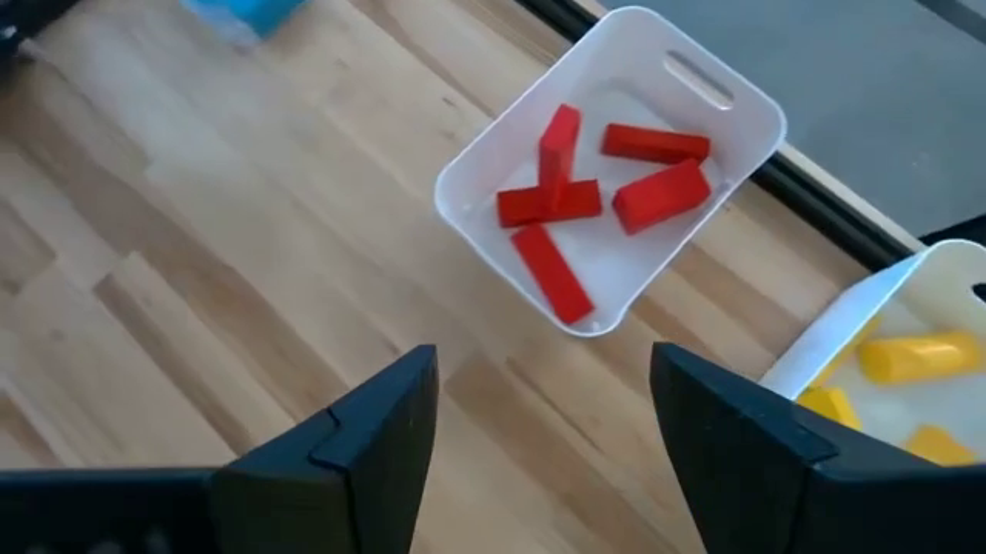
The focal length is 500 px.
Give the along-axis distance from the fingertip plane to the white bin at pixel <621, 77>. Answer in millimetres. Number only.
330
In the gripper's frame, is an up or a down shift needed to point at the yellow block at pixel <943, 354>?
down
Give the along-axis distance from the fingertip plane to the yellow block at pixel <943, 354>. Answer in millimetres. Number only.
196
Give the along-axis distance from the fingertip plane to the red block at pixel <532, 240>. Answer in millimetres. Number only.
255
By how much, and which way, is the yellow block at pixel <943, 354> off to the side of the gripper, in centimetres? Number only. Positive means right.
28.3
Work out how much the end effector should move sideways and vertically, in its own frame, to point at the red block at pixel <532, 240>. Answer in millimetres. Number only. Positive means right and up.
(11, -46)
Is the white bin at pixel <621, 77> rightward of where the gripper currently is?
yes
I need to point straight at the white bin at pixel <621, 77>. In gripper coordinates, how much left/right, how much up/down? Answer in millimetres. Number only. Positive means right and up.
(83, 66)
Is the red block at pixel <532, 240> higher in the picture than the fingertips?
yes
